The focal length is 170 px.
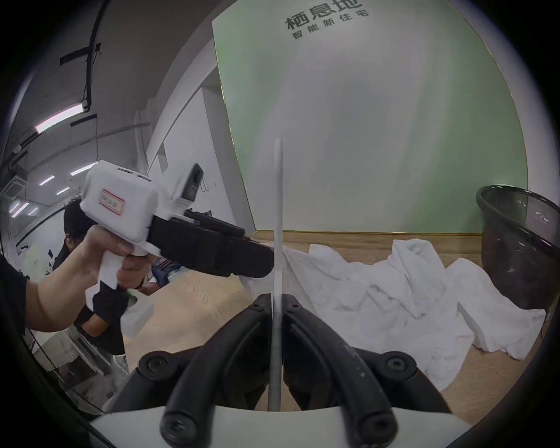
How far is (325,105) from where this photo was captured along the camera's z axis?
413 millimetres

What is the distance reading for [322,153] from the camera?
48.5 centimetres

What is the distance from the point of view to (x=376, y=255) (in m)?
0.372

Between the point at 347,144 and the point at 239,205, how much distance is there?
5.407 ft

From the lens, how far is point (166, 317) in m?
0.311

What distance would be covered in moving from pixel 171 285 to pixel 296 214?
52.2cm

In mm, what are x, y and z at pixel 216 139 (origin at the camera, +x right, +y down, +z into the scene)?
(-732, -970, 1656)

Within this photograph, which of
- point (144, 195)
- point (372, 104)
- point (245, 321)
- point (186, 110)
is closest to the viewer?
point (245, 321)

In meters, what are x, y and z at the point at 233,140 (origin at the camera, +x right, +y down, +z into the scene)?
(-0.212, -0.384, 0.675)

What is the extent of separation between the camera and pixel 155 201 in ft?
0.367

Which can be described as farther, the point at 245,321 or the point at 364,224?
the point at 364,224

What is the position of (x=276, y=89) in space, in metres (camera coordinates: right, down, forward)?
(-0.016, -0.493, 0.474)

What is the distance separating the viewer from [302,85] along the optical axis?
421 mm

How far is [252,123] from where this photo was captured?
1.922 feet

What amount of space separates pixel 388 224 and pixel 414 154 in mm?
222

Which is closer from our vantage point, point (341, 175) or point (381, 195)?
point (381, 195)

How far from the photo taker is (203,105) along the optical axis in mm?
1498

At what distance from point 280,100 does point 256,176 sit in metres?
0.320

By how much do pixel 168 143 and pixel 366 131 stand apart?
10.986 feet

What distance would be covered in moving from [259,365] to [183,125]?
276.1cm

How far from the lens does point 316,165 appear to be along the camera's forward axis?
0.514 meters

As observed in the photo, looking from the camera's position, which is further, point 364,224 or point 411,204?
point 364,224

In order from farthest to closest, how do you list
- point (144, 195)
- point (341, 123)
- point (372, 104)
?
1. point (341, 123)
2. point (372, 104)
3. point (144, 195)
